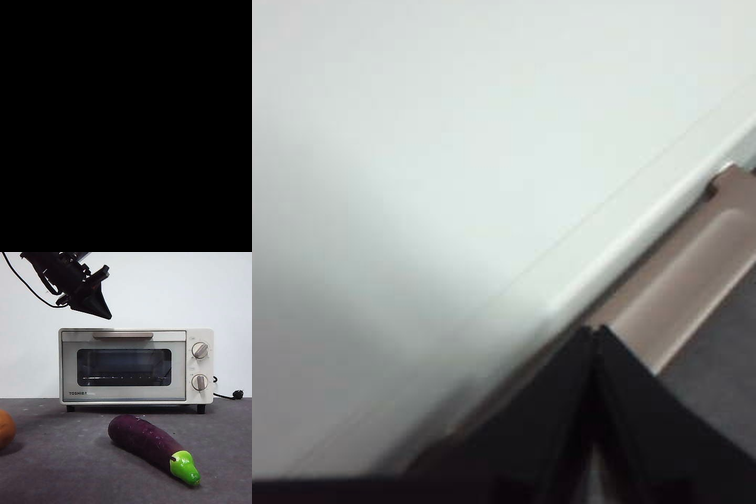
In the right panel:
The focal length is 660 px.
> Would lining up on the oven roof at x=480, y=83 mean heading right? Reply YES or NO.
NO.
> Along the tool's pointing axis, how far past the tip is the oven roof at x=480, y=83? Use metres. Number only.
0.108
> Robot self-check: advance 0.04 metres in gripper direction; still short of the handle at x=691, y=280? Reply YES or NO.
YES.
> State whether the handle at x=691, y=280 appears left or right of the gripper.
right
